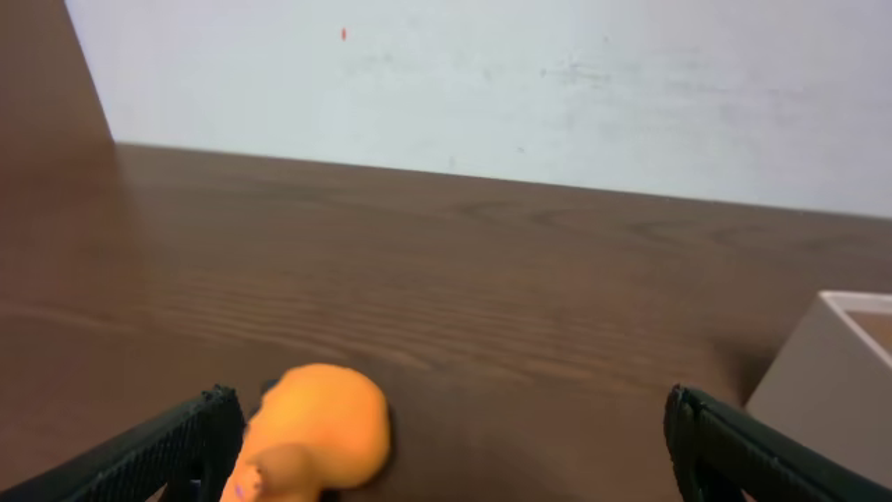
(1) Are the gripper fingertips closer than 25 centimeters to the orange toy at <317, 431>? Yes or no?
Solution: yes
